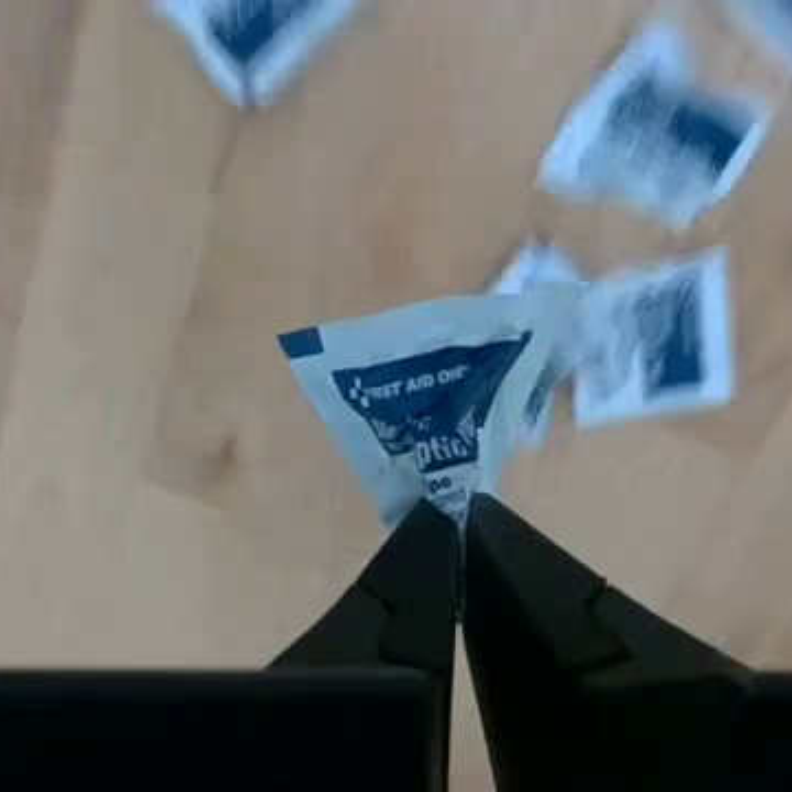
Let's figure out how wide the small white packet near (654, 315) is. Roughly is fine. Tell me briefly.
5 centimeters

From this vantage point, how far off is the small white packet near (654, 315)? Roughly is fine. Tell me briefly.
Close to 21 centimeters.

